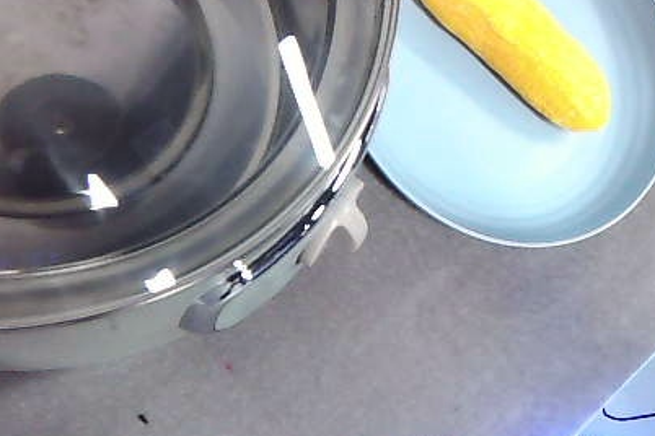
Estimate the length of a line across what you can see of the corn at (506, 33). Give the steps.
Actual size: about 3.9 cm
Edges: (481, 57), (541, 3)
Size in the image = sqrt((541 - 481)^2 + (57 - 3)^2) = 81 px
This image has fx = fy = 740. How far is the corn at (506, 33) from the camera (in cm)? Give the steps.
Distance = focal length * actual size / size in the image = 740 * 3.9 / 81 = 35.6 cm
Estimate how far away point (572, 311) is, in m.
0.40
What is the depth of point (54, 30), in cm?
31.2
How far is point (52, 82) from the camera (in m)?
0.31
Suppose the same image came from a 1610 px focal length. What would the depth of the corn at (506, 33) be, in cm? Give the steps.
Distance = focal length * actual size / size in the image = 1610 * 3.9 / 81 = 77.5 cm
